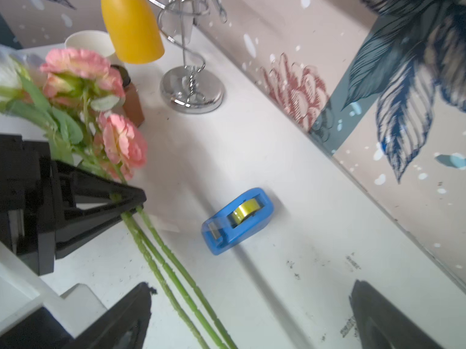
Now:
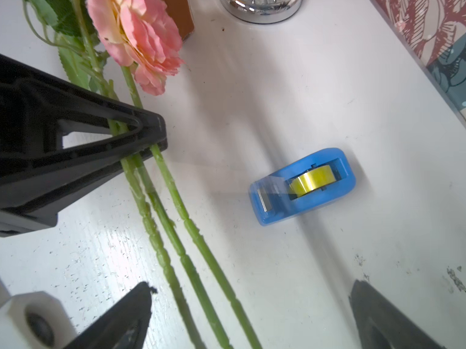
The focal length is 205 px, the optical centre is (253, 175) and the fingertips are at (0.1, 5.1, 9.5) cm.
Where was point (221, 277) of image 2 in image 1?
[194, 286]
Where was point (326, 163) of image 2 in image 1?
[252, 197]
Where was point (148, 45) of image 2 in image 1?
[133, 153]
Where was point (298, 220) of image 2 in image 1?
[241, 245]
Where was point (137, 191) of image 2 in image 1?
[133, 230]
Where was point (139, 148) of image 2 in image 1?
[129, 208]
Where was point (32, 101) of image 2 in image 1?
[72, 183]
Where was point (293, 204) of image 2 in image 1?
[235, 231]
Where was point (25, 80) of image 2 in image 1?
[74, 172]
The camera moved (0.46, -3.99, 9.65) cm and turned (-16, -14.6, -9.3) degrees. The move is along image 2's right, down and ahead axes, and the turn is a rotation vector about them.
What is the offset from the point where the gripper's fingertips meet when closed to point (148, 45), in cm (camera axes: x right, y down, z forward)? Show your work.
Match in image 1: (133, 153)
Lens distortion: small
Corrected for the turn = (133, 153) rotated by (16, 14.6, 9.3) degrees = (198, 82)
Disparity in x = 198 - 148 = 50 px
Pixels from centre = 198 - 253 = -55 px
Depth = (focal length * move right - pixels from centre * move ahead) / disparity = (205 * 0.46 - (-55) * 9.65) / 50 = (94.3 - (-530.75)) / 50 = 625.05 / 50 = 12.5 cm
Right of the camera: about -6.4 cm
Down from the camera: about -7.4 cm
Offset = (right, down, depth) - fingertips = (-6.4, -7.4, 12.5) - (0.1, 5.1, 9.5) = (-6.5, -12.5, 3.0) cm
Between the fingers? no
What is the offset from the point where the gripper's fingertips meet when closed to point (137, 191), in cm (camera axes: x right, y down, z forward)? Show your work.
Match in image 1: (133, 230)
Lens distortion: small
Corrected for the turn = (133, 230) rotated by (16, 14.6, 9.3) degrees = (195, 155)
Disparity in x = 195 - 137 = 58 px
Pixels from centre = 195 - 253 = -58 px
Depth = (focal length * move right - pixels from centre * move ahead) / disparity = (205 * 0.46 - (-58) * 9.65) / 58 = (94.3 - (-559.7)) / 58 = 654 / 58 = 11.3 cm
Right of the camera = (x - centre x) * depth / focal length = (137 - 253) * 11.3 / 205 = -6.4 cm
Down from the camera = (y - centre y) * depth / focal length = (191 - 175) * 11.3 / 205 = 0.9 cm
Offset = (right, down, depth) - fingertips = (-6.4, 0.9, 11.3) - (0.1, 5.1, 9.5) = (-6.5, -4.2, 1.8) cm
Between the fingers? no
